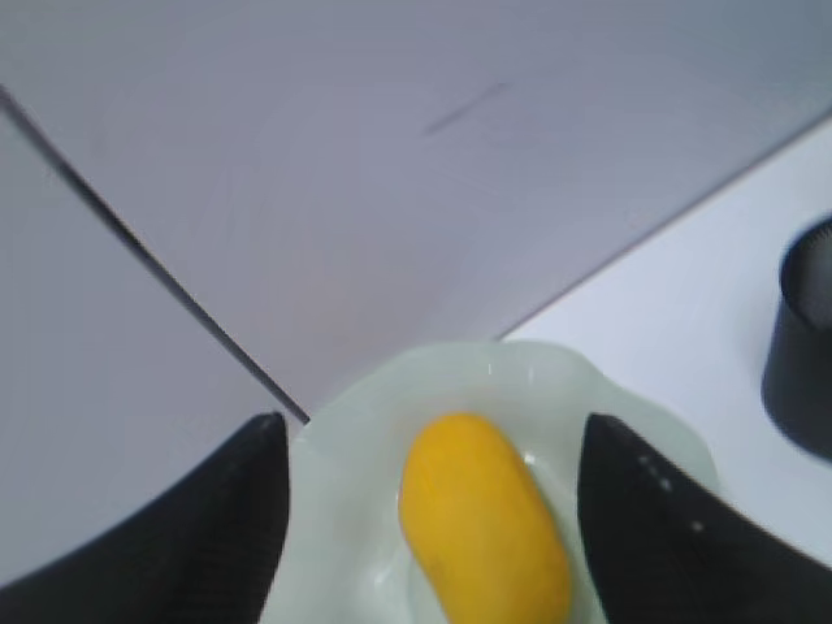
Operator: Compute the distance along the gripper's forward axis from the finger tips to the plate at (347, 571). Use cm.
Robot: Depth-wise, along the approach, the plate at (347, 571) lies in front of the fingers by 15.0 cm.
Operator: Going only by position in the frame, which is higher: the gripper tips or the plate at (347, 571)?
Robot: The gripper tips are higher in the frame.
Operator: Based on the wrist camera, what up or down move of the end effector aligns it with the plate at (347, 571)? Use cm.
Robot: Aligning the fingers with the plate at (347, 571), as seen in the wrist camera, takes a vertical move of 17.1 cm down.
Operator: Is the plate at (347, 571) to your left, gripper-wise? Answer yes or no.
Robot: yes
